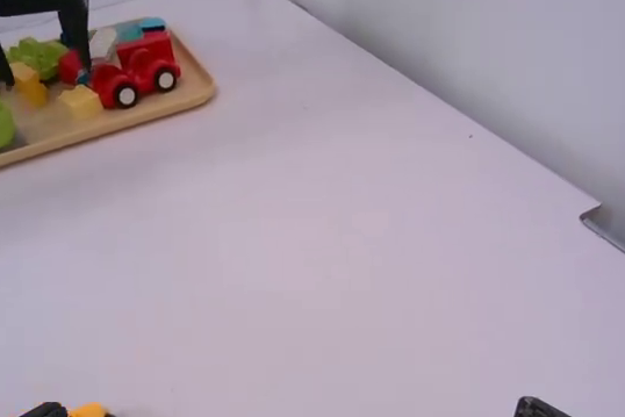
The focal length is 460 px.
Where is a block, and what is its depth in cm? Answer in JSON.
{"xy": [81, 101], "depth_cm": 47.8}
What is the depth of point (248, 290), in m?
0.318
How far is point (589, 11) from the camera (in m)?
0.332
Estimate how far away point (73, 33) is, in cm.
41.2
